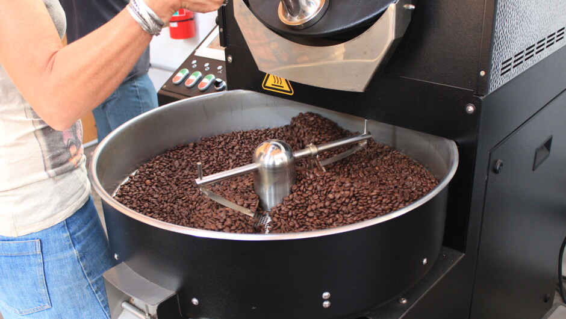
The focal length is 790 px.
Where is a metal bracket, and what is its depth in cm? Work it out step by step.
Pixel: (134, 294)
Edge pixels: (104, 280), (179, 315)
Span in the image = √((179 − 104)² + (315 − 280)²) = 83 px
True span ≈ 12.9 cm
Depth = focal length × true span ÷ span in the image = 790 × 12.9 ÷ 83 = 122.8 cm
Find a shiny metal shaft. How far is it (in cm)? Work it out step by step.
Pixel: (333, 145)
Edge pixels: (294, 154), (371, 134)
Span in the image = √((371 − 294)² + (154 − 134)²) = 80 px
True span ≈ 14.4 cm
Depth = focal length × true span ÷ span in the image = 790 × 14.4 ÷ 80 = 142.2 cm
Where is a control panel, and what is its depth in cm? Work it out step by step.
Pixel: (197, 73)
Edge pixels: (159, 105), (223, 48)
Span in the image = √((223 − 159)² + (105 − 48)²) = 86 px
True span ≈ 20.1 cm
Depth = focal length × true span ÷ span in the image = 790 × 20.1 ÷ 86 = 184.6 cm
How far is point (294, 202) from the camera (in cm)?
134.5
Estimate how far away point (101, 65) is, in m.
1.206
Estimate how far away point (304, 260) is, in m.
1.168
